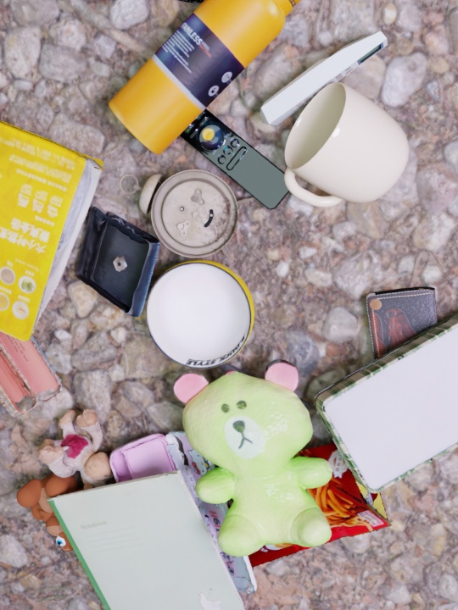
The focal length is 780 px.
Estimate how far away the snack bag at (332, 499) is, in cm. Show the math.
Endpoints: (249, 558), (386, 515)
True size ≈ 16.6 cm
Apparent size = √((386 - 249)² + (558 - 515)²) = 144 px
Distance from the camera = focal length · true size / apparent size = 780 · 16.6 / 144 = 89.9 cm
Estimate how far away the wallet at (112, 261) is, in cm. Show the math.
Endpoints: (92, 206), (138, 316)
True size ≈ 13.2 cm
Apparent size = √((138 - 92)² + (316 - 206)²) = 119 px
Distance from the camera = focal length · true size / apparent size = 780 · 13.2 / 119 = 86.5 cm
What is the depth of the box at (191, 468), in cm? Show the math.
Endpoints: (110, 454), (256, 585)
True size ≈ 23.1 cm
Apparent size = √((256 - 110)² + (585 - 454)²) = 196 px
Distance from the camera = focal length · true size / apparent size = 780 · 23.1 / 196 = 91.9 cm
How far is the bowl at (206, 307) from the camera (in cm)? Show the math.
Endpoints: (144, 311), (254, 311)
True size ≈ 12.0 cm
Apparent size = 254 - 144 = 110 px
Distance from the camera = focal length · true size / apparent size = 780 · 12.0 / 110 = 85.1 cm
